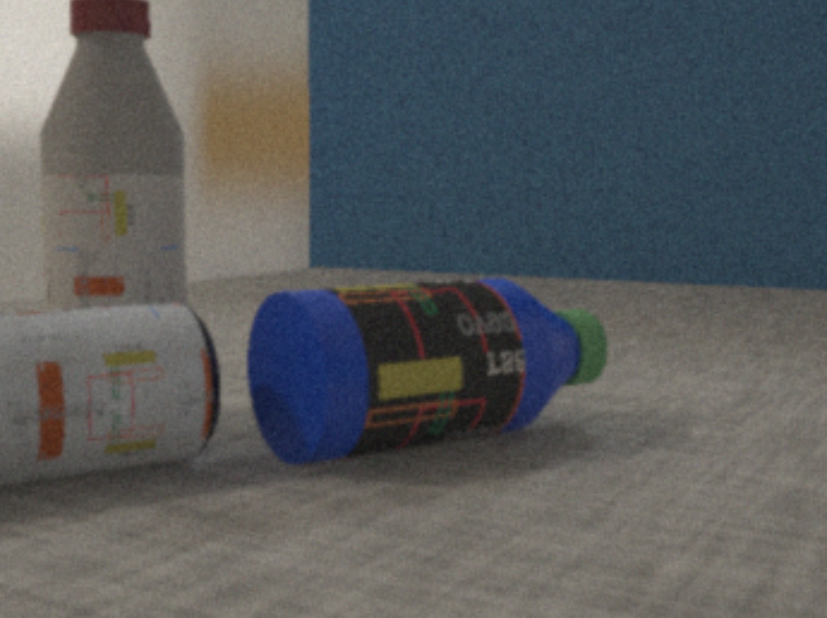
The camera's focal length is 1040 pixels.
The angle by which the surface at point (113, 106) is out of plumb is 24 degrees.
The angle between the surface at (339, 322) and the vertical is 46 degrees.
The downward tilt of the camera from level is 6 degrees.
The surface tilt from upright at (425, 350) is 19 degrees.
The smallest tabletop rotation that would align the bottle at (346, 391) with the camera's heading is 55 degrees.
